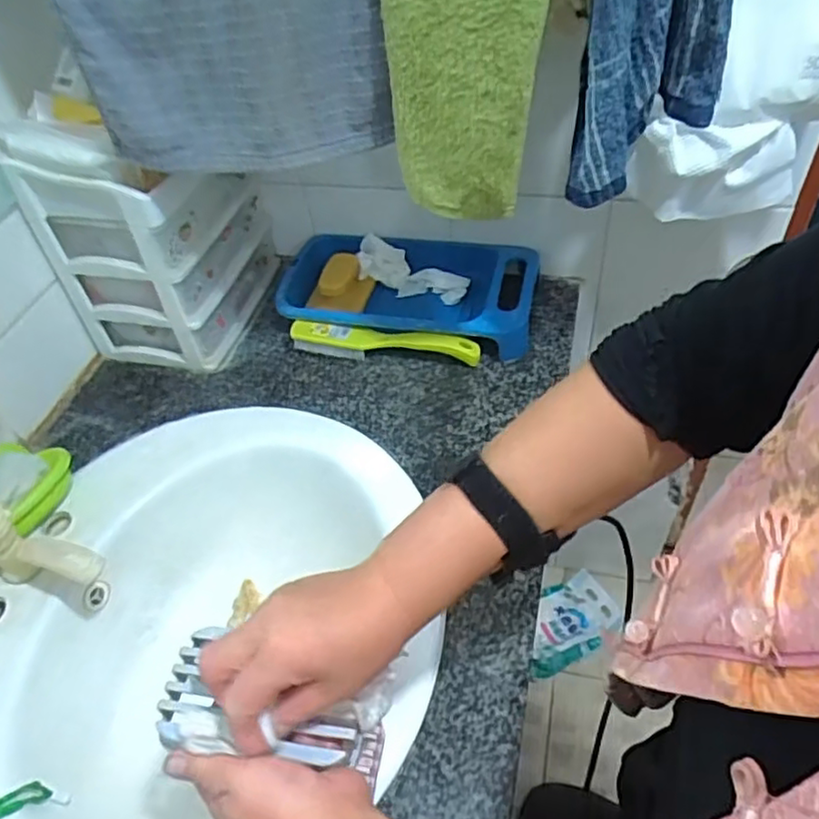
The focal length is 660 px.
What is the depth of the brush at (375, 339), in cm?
80.0
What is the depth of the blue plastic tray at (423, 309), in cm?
85.9
